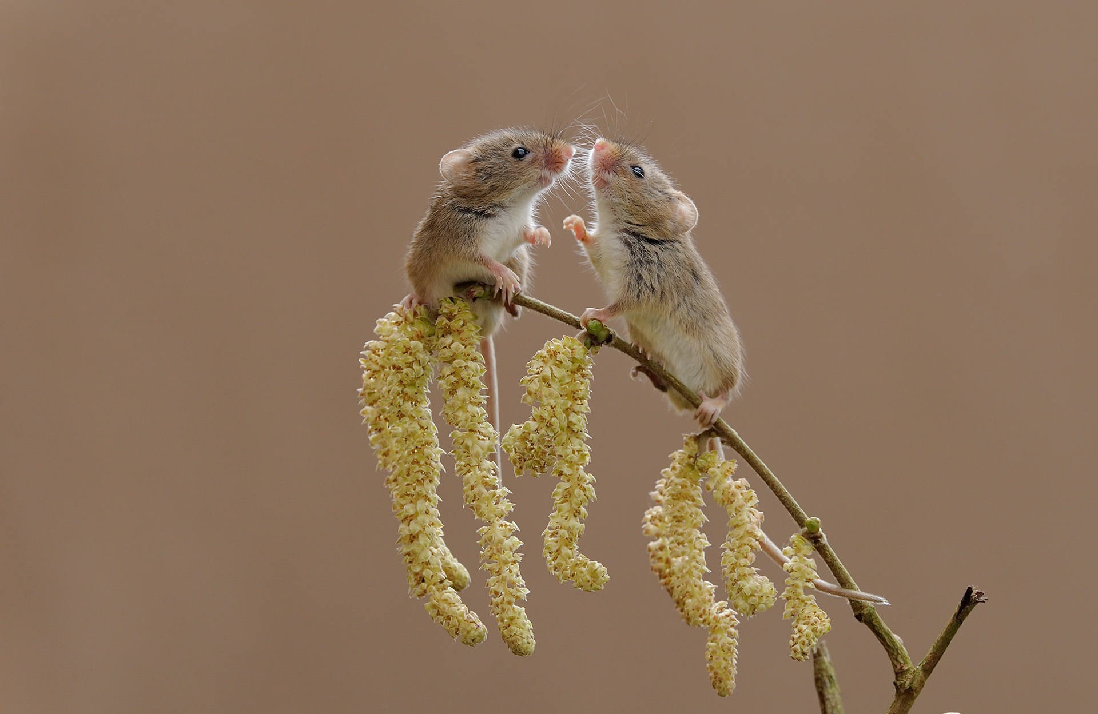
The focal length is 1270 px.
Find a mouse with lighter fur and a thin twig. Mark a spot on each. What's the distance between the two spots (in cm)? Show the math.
Mouse with lighter fur: at (485, 227), depth ≈ 24.1 cm
Thin twig: at (764, 474), depth ≈ 21.9 cm
Difference across the image ≈ 6.6 cm
Depth difference = 24.1 − 21.9 = 2.2 cm
Total distance = √(difference across the image² + depth difference²) = √(6.6² + 2.2²) = 7.0 cm
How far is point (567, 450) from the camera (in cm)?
21.6
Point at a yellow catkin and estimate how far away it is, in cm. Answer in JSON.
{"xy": [481, 471], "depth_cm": 21.7}
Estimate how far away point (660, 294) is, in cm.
24.1
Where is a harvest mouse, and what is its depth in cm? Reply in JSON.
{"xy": [667, 290], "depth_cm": 24.2}
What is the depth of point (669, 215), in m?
0.249
